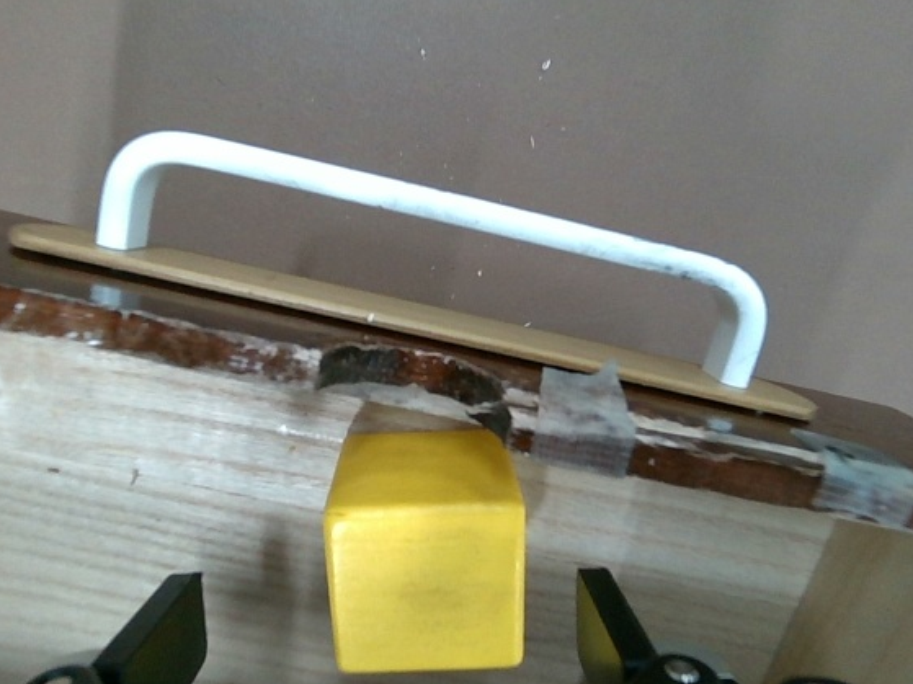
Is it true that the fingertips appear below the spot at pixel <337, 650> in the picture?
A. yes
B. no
B
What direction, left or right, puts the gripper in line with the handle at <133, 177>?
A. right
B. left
B
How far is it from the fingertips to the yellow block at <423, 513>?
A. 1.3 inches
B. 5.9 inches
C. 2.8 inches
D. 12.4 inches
A
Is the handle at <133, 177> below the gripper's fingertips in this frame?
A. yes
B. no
B
